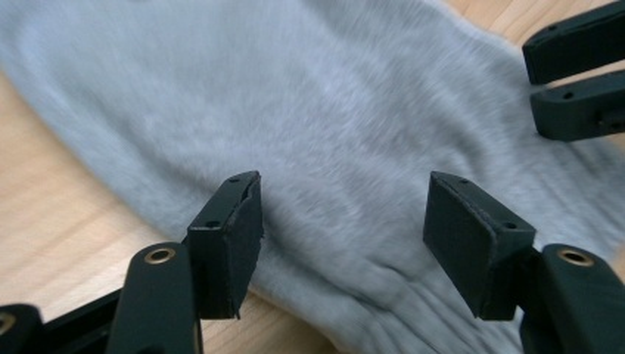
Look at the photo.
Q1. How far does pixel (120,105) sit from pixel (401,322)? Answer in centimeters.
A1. 14.6

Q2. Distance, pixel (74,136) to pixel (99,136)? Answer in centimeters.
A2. 1.4

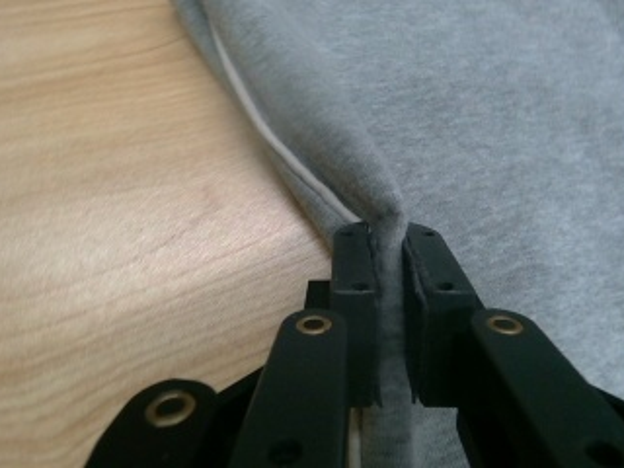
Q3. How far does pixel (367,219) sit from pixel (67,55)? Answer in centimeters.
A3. 10.3

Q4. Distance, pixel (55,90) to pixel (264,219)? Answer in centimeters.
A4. 7.1

